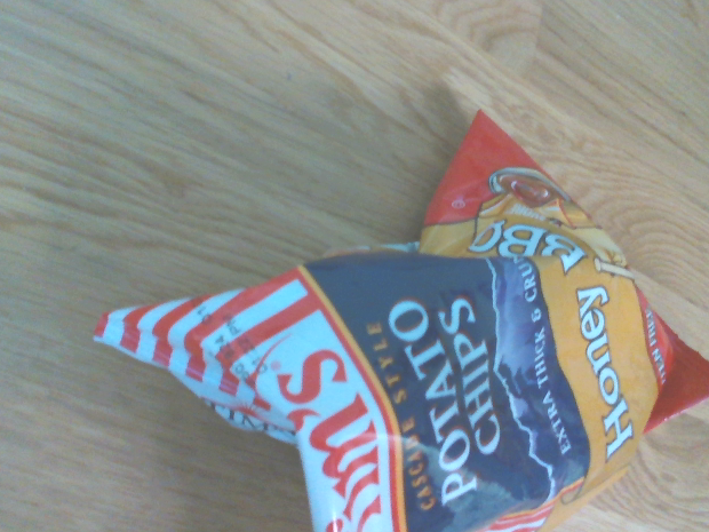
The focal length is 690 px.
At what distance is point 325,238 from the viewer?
218 millimetres

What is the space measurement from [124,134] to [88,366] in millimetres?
62

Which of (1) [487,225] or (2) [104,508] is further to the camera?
(1) [487,225]

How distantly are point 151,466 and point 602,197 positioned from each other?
0.21 m

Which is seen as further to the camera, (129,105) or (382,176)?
(382,176)

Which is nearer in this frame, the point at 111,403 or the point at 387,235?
the point at 111,403

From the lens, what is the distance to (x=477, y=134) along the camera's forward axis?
238mm

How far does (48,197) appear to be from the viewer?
0.578 feet

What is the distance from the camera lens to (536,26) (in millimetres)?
289

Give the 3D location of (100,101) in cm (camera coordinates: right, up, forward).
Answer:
(-6.8, 4.4, 18.7)

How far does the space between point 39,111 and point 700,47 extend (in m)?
0.33

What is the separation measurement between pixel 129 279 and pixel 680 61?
0.30 meters

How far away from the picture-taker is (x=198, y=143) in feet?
0.66

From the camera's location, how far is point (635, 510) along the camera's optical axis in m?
0.28

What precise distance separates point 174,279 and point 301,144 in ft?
0.20

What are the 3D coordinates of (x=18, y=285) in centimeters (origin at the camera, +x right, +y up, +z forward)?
(-8.1, -0.5, 17.0)

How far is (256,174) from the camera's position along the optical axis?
0.21 meters

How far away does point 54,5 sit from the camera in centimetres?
18.4

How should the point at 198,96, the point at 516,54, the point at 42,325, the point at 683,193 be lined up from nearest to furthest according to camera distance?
the point at 42,325, the point at 198,96, the point at 516,54, the point at 683,193

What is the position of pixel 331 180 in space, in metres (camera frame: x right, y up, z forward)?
(-0.008, 0.028, 0.222)

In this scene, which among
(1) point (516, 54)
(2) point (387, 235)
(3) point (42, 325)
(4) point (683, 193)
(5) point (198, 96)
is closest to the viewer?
(3) point (42, 325)

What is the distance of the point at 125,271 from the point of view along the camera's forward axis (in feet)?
0.60
